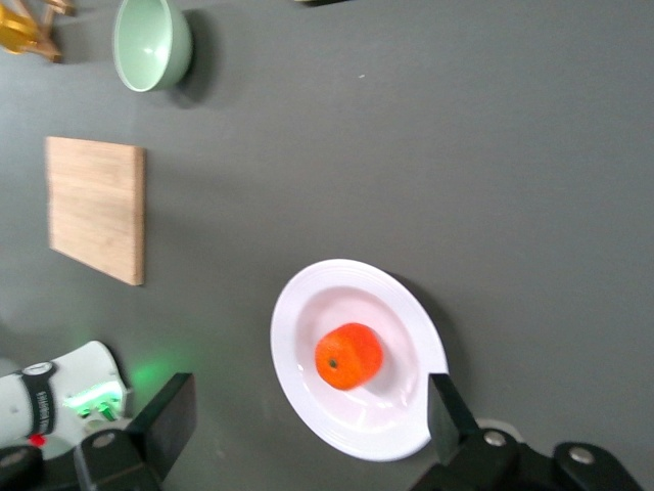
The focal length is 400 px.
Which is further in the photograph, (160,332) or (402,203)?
(160,332)

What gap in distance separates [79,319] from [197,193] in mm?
491

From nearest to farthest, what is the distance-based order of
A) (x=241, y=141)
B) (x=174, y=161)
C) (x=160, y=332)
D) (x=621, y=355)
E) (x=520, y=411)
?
(x=621, y=355), (x=520, y=411), (x=241, y=141), (x=174, y=161), (x=160, y=332)

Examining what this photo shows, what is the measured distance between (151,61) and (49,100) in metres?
0.387

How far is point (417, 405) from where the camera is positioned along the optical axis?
383mm

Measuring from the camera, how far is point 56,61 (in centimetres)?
76.1

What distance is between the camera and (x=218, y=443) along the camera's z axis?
613mm

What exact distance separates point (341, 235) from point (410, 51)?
19.7 cm

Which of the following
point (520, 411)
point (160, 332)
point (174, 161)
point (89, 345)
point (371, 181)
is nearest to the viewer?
point (520, 411)

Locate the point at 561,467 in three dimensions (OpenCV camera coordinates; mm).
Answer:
(55, 53, 94)

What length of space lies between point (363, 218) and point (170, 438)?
32.4 centimetres

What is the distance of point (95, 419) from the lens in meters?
0.718

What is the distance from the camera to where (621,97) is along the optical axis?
292 mm

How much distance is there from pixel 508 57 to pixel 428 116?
0.080 meters

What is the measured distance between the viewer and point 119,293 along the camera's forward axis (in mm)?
732

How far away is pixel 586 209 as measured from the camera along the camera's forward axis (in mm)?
312

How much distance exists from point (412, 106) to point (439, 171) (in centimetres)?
6.9

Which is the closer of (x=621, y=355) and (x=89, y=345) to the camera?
(x=621, y=355)

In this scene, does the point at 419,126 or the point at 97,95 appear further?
the point at 97,95

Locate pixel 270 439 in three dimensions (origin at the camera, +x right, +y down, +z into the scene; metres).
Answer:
(-0.083, 0.267, 0.546)

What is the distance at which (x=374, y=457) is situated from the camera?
413 mm

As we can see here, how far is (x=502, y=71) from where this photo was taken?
33.4cm

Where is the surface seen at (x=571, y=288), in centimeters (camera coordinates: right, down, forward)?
(20.0, 3.5, 32.4)
